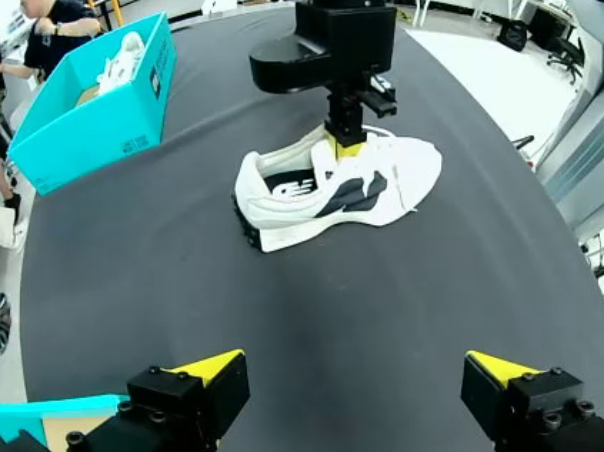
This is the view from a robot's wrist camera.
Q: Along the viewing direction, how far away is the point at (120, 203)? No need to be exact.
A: 424 mm
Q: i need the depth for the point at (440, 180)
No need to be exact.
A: 433 mm
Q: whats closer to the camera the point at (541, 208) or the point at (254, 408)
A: the point at (254, 408)
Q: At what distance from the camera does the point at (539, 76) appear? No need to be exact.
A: 2211 mm
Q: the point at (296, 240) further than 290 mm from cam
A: yes
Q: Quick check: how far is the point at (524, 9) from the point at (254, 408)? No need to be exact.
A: 5138 mm
